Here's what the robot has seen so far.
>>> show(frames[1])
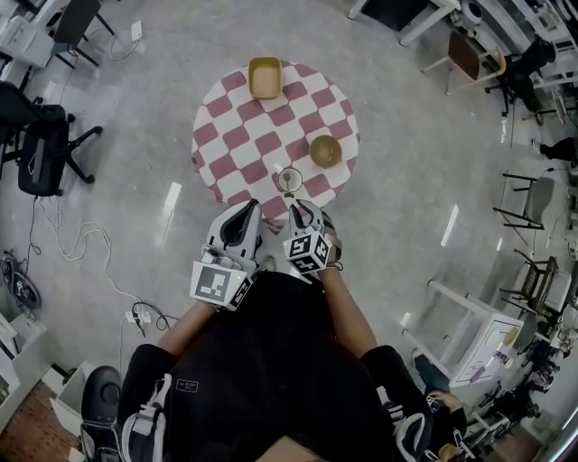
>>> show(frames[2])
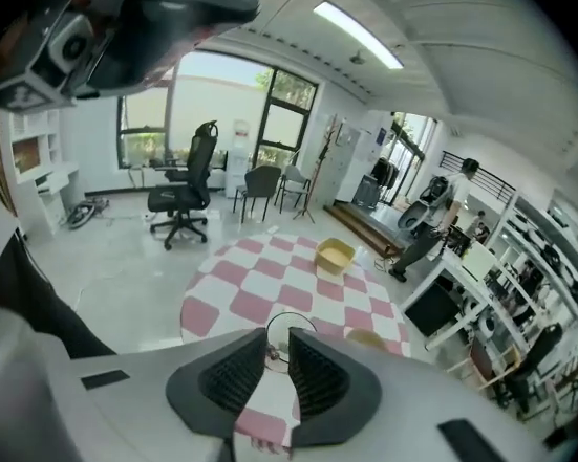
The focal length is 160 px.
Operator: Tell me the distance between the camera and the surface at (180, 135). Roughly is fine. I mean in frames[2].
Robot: That's 2.2 meters.
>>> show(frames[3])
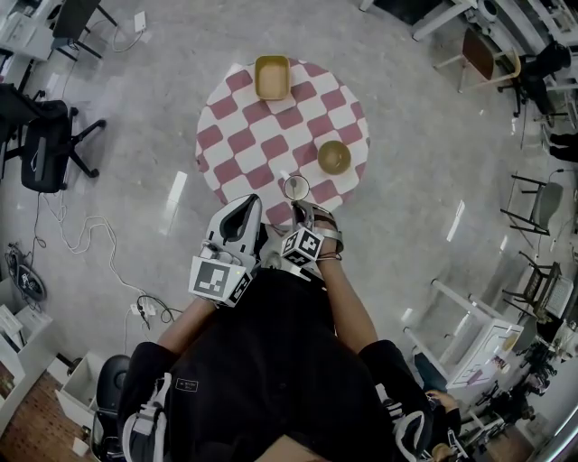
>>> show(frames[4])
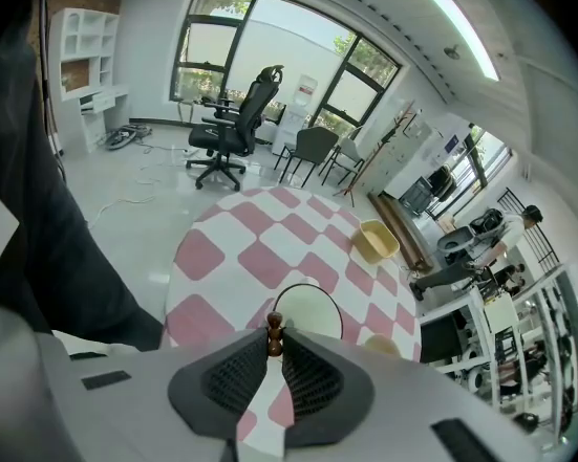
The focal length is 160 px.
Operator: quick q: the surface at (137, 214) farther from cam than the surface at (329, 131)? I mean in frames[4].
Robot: no
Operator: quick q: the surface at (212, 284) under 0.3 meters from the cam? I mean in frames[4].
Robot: yes
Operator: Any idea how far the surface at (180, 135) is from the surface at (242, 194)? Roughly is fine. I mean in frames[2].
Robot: Estimated: 1.8 meters.
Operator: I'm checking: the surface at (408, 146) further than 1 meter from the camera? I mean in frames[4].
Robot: yes
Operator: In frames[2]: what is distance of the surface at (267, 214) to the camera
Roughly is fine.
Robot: The surface at (267, 214) sits about 2.5 meters away.
